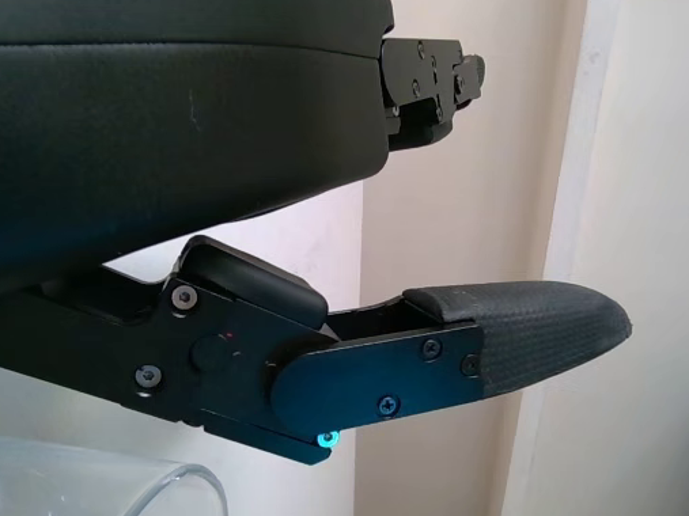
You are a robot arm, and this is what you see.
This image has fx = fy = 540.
Estimate how far from the lens the spot at (635, 375) is.
Options: 0.724 m | 1.207 m
Answer: 0.724 m
Estimate how far from the lens the spot at (642, 56) is.
Options: 0.608 m | 0.355 m
Answer: 0.608 m
Estimate how far from the lens the spot at (431, 467) is.
Options: 0.243 m | 1.603 m | 0.854 m | 0.455 m
Answer: 0.854 m
